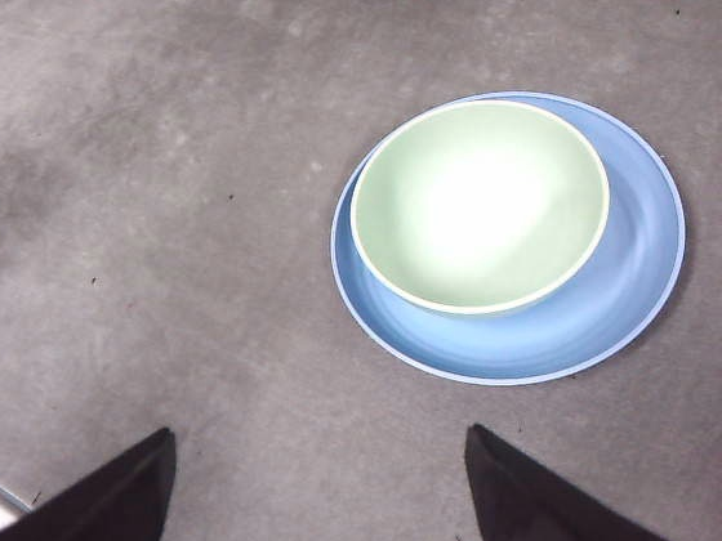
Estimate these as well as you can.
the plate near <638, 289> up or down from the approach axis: down
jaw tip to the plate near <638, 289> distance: 27.4 centimeters
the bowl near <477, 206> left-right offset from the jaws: right: 10.4 centimeters
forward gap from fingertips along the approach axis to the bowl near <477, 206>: 27.9 centimeters
